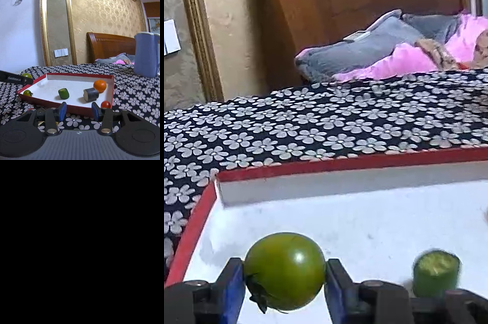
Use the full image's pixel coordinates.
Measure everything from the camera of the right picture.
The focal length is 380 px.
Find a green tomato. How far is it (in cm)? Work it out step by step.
Pixel: (284, 271)
Opposite edges: (284, 232), (284, 312)
Apparent size = 312 - 232 = 80 px
Actual size: about 3.1 cm
Distance = focal length * actual size / apparent size = 380 * 3.1 / 80 = 14.7 cm
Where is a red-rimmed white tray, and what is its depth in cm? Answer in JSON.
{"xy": [364, 161], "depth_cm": 32.7}
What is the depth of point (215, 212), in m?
0.328
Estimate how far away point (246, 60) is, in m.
1.195
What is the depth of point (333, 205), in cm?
32.9
